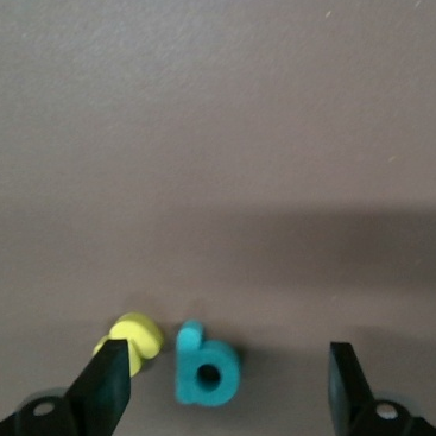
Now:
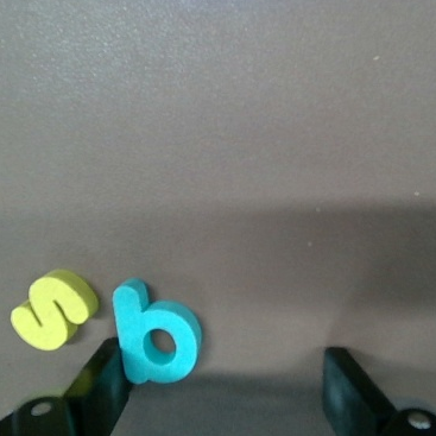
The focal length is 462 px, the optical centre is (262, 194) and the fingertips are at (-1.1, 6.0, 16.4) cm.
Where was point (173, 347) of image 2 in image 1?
[219, 377]
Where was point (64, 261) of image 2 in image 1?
[137, 308]
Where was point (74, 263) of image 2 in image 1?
[145, 309]
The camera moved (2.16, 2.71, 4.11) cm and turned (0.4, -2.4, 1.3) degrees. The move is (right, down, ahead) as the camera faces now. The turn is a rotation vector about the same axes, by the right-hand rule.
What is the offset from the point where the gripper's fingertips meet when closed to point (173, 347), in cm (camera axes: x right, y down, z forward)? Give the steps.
In image 1: (219, 377)
Lens distortion: small
Without the rotation = (219, 377) rotated by (-0.4, 2.4, -1.3) degrees = (243, 381)
Parallax in x = 243 - 173 = 70 px
Pixels from centre = 243 - 262 = -19 px
Depth = (focal length * move right - pixels from centre * move ahead) / parallax = (462 * 2.16 - (-19) * 4.11) / 70 = (997.92 - (-78.09)) / 70 = 1076.01 / 70 = 15.4 cm
Right of the camera = (x - centre x) * depth / focal length = (173 - 262) * 15.4 / 462 = -3.0 cm
Down from the camera = (y - centre y) * depth / focal length = (347 - 194) * 15.4 / 462 = 5.1 cm
Offset = (right, down, depth) - fingertips = (-3.0, 5.1, 15.4) - (-1.1, 6.0, 16.4) = (-1.9, -0.9, -1.0) cm
Would closing now pinch that exact spot? yes
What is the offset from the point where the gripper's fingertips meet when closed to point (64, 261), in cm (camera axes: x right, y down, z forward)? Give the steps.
In image 1: (137, 308)
Lens distortion: small
Without the rotation = (137, 308) rotated by (-0.4, 2.4, -1.3) degrees = (160, 313)
Parallax in x = 160 - 64 = 96 px
Pixels from centre = 160 - 262 = -102 px
Depth = (focal length * move right - pixels from centre * move ahead) / parallax = (462 * 2.16 - (-102) * 4.11) / 96 = (997.92 - (-419.22)) / 96 = 1417.14 / 96 = 14.8 cm
Right of the camera = (x - centre x) * depth / focal length = (64 - 262) * 14.8 / 462 = -6.3 cm
Down from the camera = (y - centre y) * depth / focal length = (261 - 194) * 14.8 / 462 = 2.1 cm
Offset = (right, down, depth) - fingertips = (-6.3, 2.1, 14.8) - (-1.1, 6.0, 16.4) = (-5.2, -3.9, -1.6) cm
Would closing now pinch that exact spot? no
